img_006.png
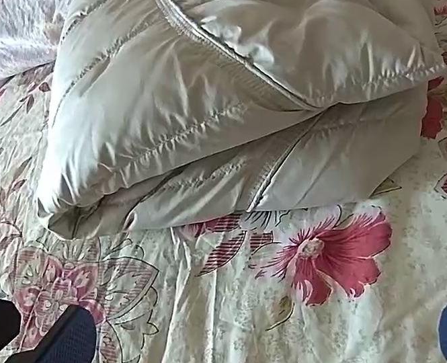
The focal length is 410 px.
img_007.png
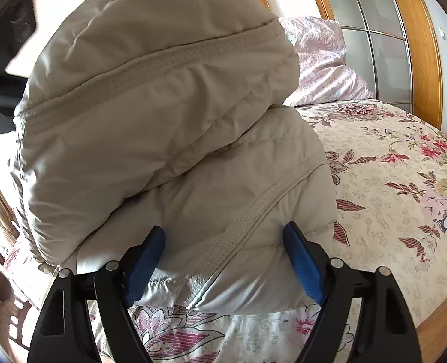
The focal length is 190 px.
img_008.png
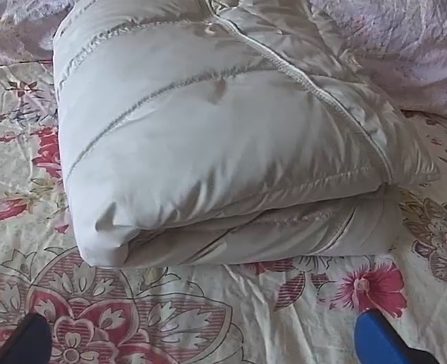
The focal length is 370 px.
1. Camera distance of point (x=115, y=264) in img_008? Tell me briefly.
203 millimeters from the camera.
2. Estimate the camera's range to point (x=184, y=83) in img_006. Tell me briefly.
Estimated at 218 millimeters.
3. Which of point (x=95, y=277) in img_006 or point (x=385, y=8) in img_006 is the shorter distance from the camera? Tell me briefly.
Looks like point (x=385, y=8) in img_006.
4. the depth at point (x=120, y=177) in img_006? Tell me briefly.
I'd estimate 247 millimeters.
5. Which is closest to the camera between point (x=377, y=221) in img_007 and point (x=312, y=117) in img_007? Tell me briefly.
Pretty sure it's point (x=377, y=221) in img_007.
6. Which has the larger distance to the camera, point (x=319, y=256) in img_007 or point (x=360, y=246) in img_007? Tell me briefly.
Looks like point (x=360, y=246) in img_007.
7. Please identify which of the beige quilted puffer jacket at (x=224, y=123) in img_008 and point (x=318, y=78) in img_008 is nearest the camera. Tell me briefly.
Should be the beige quilted puffer jacket at (x=224, y=123) in img_008.
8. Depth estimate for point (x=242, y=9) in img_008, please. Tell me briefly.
About 312 millimeters.
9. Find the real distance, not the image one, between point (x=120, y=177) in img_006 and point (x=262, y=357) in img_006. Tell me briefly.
Around 134 millimeters.
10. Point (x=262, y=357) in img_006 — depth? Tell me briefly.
Close to 215 millimeters.
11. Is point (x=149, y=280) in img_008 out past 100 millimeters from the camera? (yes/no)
yes
